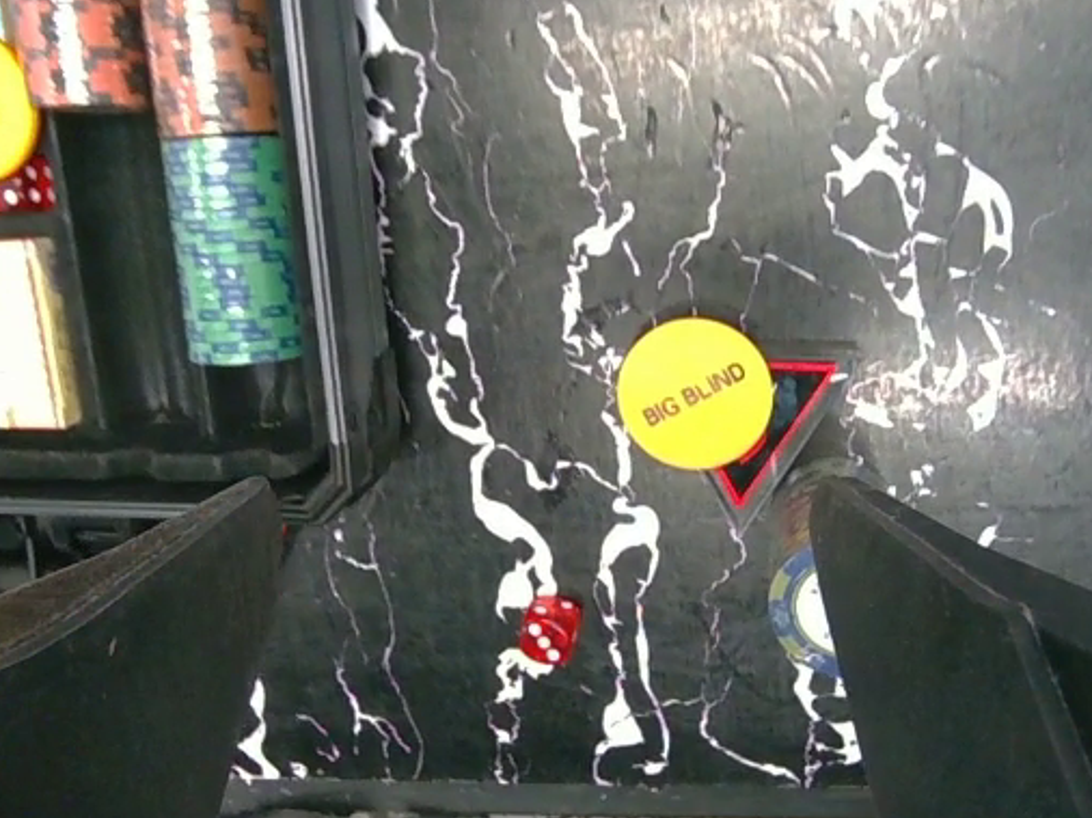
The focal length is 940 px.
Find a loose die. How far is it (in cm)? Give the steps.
Pixel: (551, 629)
Opposite edges: (541, 664), (558, 597)
Size in pixels = sqrt((558 - 541)^2 + (664 - 597)^2) = 69 px
True size ≈ 2.4 cm
Depth = focal length * true size / size in pixels = 940 * 2.4 / 69 = 32.7 cm
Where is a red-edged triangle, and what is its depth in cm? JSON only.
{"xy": [788, 411], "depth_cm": 29.3}
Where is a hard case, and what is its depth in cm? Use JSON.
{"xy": [318, 169], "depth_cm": 26.4}
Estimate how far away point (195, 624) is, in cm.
11.2
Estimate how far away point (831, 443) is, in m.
0.30
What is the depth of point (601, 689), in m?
0.34
